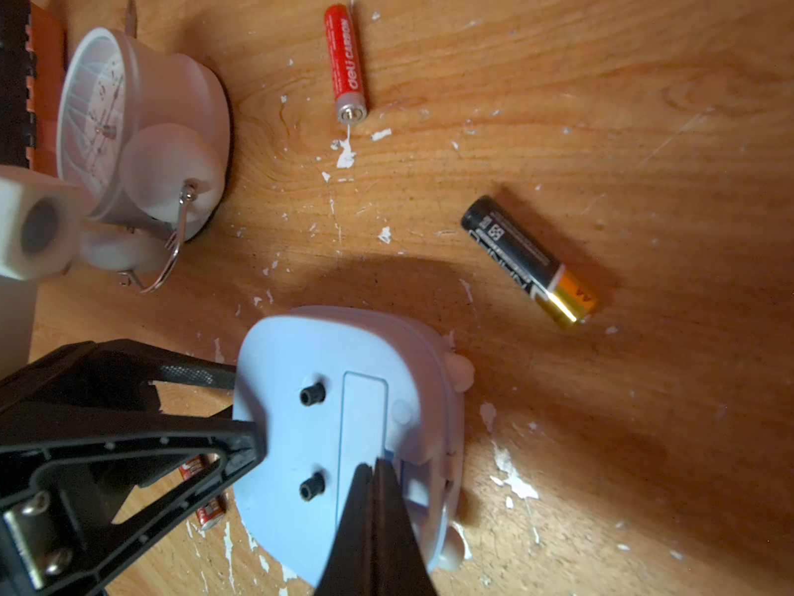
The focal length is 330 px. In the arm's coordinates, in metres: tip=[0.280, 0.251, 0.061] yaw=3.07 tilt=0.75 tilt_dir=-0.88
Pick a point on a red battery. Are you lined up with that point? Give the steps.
Red battery: pixel (341, 32)
Spot straight below the gripper: (439, 431)
Error right in the image ~ -0.040 m
Error up in the image ~ 0.162 m
Image right, in the arm's axes = (cos(yaw), sin(yaw)) = (cos(3.07), sin(3.07)) = (-0.997, 0.072)
Image up, in the arm's axes = (-sin(yaw), cos(yaw)) = (-0.072, -0.997)
Move = error right * image right + error up * image up = -0.040 * (-0.997, 0.072) + 0.162 * (-0.072, -0.997) = (0.028, -0.164) m
New position = tip + move = (0.280, 0.251) + (0.028, -0.164) = (0.308, 0.087) m
Length of the move = sqrt(0.028**2 + (-0.164)**2) = 0.166 m
Lined up (within 0.02 m)? 0.166 >= 0.02, so no
